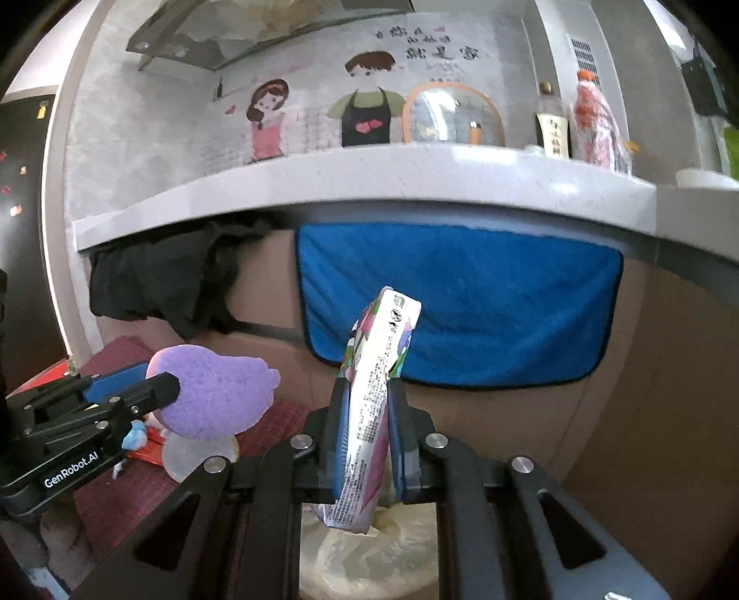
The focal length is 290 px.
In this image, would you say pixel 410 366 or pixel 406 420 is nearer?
pixel 406 420

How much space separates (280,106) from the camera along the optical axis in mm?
787

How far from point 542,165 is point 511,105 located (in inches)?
26.32

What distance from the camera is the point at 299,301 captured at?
1.126 feet

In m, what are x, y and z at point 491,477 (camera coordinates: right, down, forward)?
(0.034, 0.045, 0.063)

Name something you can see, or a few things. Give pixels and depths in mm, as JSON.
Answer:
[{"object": "colourful tissue pack", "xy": [374, 406], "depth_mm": 110}]

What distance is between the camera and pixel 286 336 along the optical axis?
0.37 metres

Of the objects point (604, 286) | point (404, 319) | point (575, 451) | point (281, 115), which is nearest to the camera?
point (404, 319)

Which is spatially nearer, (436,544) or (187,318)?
(436,544)

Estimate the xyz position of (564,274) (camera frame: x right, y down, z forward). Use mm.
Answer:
(192, -37, 228)

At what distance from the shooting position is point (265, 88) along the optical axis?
0.77 metres

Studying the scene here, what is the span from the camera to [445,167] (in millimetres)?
221

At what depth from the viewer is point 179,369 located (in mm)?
150

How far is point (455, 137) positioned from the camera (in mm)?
649

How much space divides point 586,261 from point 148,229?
0.67 meters

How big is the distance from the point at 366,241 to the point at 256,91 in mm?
1021

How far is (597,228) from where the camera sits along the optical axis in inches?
8.26

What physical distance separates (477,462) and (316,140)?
0.98 m
